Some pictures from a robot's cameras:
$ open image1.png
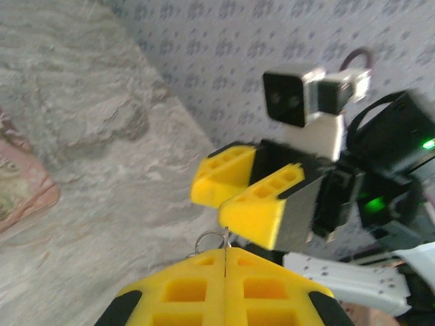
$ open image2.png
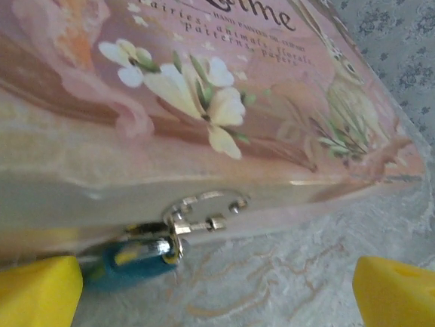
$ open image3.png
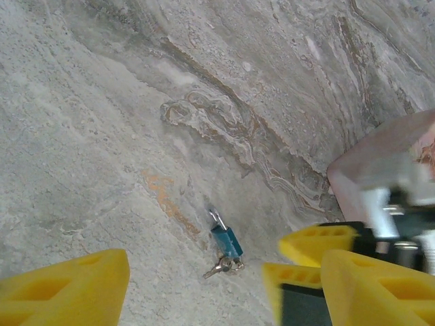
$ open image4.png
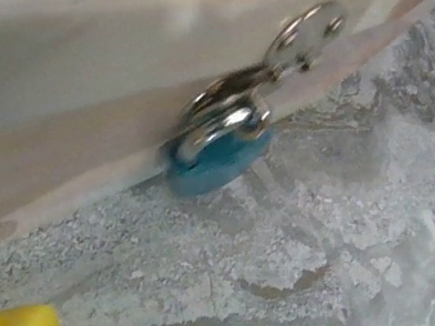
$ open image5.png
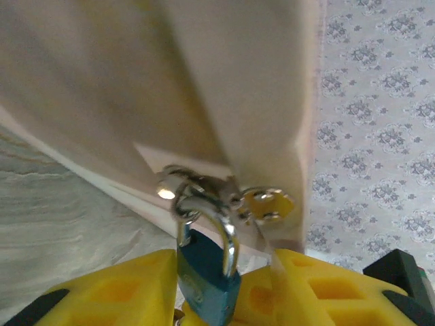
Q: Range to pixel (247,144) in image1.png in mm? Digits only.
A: 225
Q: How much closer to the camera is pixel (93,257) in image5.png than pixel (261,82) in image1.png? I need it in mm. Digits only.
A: 546
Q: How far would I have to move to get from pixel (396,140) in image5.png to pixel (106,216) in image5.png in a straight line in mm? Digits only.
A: 600
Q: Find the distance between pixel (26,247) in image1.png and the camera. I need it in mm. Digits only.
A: 341
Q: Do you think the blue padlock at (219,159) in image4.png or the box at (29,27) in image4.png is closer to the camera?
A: box
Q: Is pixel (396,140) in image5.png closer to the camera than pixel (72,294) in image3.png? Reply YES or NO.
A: NO
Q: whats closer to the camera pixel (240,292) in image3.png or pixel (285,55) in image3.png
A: pixel (240,292) in image3.png
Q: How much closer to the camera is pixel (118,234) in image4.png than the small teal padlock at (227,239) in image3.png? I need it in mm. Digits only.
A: 94
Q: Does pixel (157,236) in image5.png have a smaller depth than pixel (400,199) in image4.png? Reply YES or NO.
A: YES
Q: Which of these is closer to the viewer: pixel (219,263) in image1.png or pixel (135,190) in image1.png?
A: pixel (219,263) in image1.png
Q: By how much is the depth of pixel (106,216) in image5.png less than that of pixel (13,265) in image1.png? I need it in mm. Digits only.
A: 202
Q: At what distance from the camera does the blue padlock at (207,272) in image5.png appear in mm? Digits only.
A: 80
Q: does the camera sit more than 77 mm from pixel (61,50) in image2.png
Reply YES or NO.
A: NO
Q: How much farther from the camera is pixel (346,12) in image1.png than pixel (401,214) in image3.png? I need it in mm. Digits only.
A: 387
